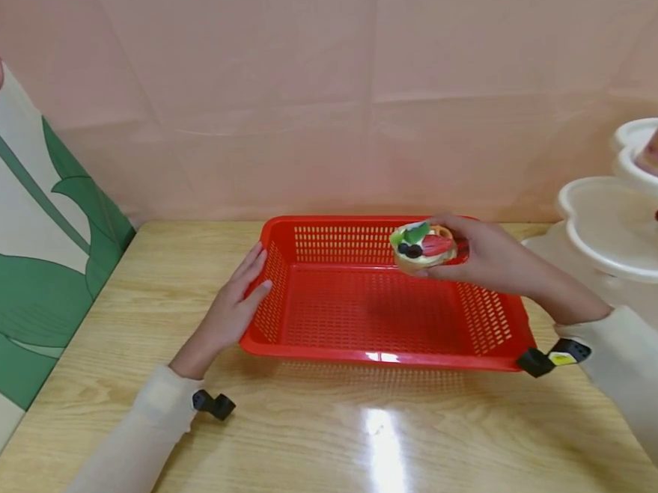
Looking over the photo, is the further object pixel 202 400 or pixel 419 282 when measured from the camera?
pixel 419 282

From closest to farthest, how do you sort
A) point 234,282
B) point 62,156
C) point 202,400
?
1. point 202,400
2. point 234,282
3. point 62,156

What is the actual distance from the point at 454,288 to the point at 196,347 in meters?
0.42

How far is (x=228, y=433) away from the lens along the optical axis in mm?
449

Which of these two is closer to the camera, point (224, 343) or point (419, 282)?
point (224, 343)

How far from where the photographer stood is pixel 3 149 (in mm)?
428

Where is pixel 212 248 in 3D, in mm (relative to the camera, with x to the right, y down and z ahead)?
(-232, 5, 685)

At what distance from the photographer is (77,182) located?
1.820ft

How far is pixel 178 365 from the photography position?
0.40 m

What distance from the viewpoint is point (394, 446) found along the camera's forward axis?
1.444 ft

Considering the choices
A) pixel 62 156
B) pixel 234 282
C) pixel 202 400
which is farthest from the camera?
pixel 62 156

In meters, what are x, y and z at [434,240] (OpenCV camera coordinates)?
(0.120, -0.008, 0.428)

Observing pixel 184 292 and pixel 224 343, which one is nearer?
pixel 224 343

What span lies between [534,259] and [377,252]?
289 mm

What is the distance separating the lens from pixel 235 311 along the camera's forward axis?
1.412 feet

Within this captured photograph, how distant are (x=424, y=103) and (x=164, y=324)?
553 millimetres

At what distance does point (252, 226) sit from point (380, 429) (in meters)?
0.48

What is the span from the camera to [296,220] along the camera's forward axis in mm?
584

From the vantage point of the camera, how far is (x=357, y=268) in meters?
0.64

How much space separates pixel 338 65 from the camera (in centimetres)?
46.6

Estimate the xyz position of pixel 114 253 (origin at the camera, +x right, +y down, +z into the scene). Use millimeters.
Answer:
(-426, 16, 661)

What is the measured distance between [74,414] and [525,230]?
81.7cm

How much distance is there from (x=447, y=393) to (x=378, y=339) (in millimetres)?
115
